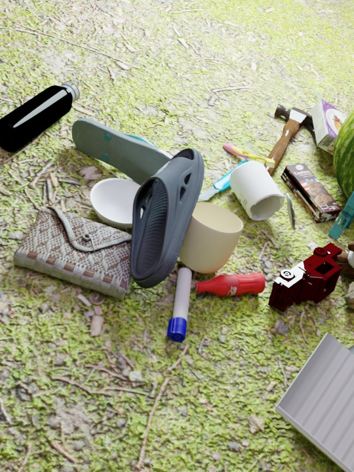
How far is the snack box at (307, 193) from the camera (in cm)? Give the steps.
Opposite edges: (288, 165), (332, 220)
Actual size ~ 14.6 cm
Size in the image = sqrt((332 - 288)**2 + (220 - 165)**2) = 70 px
Focal length ~ 600 px
Depth = focal length * actual size / size in the image = 600 * 14.6 / 70 = 125.1 cm
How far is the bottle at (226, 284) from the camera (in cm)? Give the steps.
Opposite edges: (195, 288), (265, 282)
Actual size ~ 11.7 cm
Size in the image = sqrt((265 - 195)**2 + (288 - 282)**2) = 70 px
Depth = focal length * actual size / size in the image = 600 * 11.7 / 70 = 100.3 cm
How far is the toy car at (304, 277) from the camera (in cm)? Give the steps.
Opposite edges: (269, 300), (341, 250)
Actual size ~ 15.2 cm
Size in the image = sqrt((341 - 269)**2 + (300 - 250)**2) = 88 px
Depth = focal length * actual size / size in the image = 600 * 15.2 / 88 = 103.6 cm
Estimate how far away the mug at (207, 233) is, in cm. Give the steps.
Opposite edges: (222, 207), (198, 272)
Actual size ~ 11.8 cm
Size in the image = sqrt((222 - 198)**2 + (272 - 207)**2) = 69 px
Depth = focal length * actual size / size in the image = 600 * 11.8 / 69 = 102.6 cm
